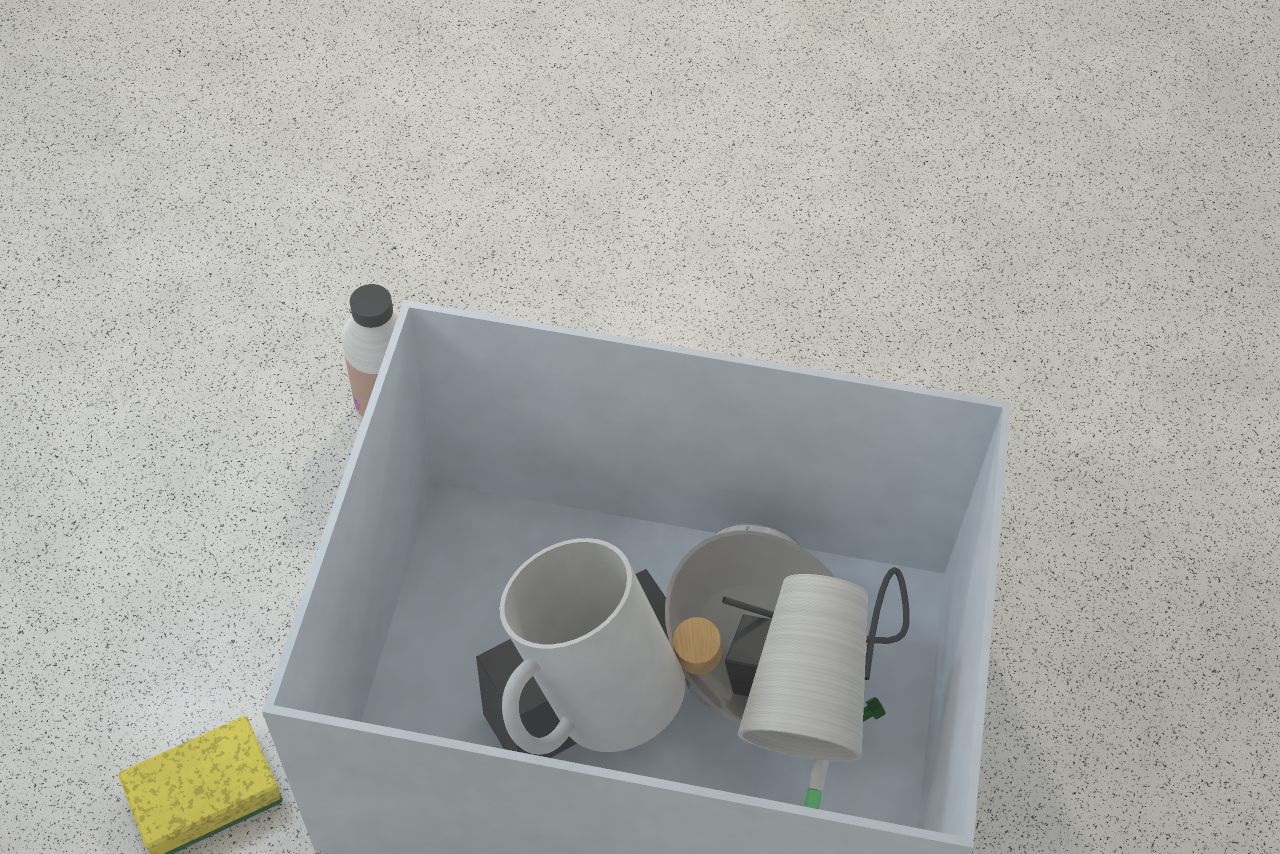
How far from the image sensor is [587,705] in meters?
1.027

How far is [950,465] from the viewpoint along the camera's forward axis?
1.153 m

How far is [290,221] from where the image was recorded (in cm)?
144.8

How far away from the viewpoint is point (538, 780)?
3.167 feet

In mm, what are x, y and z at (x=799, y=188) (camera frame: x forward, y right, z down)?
(1483, 138, -207)

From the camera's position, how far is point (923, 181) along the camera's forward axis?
1491 mm

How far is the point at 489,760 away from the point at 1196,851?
513mm

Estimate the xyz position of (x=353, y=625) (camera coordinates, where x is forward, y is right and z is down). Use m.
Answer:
(1.121, -0.188, 0.130)

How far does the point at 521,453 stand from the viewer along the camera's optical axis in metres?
1.244

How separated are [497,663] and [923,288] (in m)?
0.524

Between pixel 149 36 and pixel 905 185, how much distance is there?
701 mm

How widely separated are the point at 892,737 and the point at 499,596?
299 millimetres

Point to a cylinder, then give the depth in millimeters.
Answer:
[697, 645], 1072 millimeters

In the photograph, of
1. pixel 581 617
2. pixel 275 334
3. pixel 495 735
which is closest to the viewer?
pixel 581 617

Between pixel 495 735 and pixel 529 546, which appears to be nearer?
pixel 495 735

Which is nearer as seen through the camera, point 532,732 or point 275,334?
point 532,732

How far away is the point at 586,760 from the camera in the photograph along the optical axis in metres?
1.179

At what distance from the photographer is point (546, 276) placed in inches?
55.96

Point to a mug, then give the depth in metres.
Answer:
(594, 670), 1.006 metres
